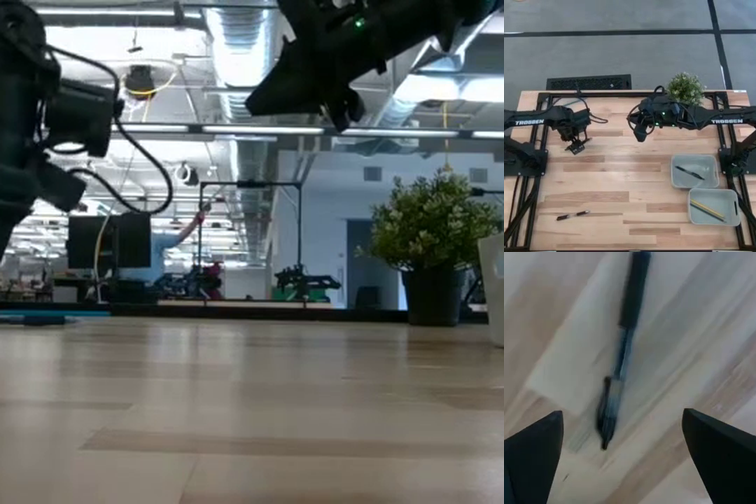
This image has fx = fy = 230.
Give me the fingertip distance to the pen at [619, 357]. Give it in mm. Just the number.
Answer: 50
